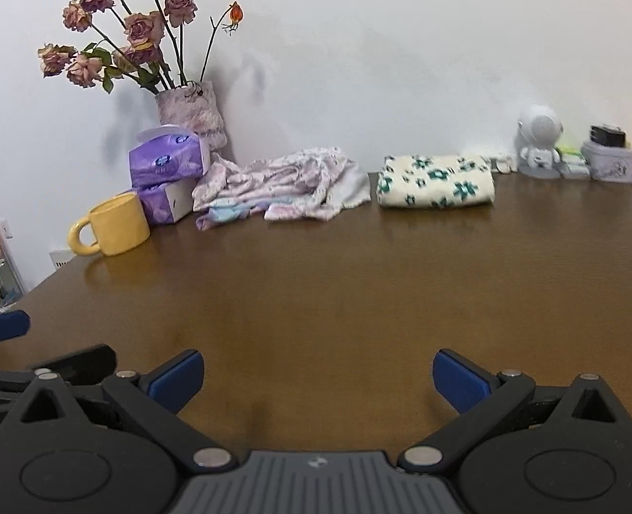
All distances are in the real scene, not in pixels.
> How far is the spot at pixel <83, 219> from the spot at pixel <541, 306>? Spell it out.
six hundred forty millimetres
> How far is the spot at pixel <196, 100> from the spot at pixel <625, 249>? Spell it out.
seven hundred forty-five millimetres
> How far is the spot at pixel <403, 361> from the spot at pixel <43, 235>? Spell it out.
one thousand five hundred five millimetres
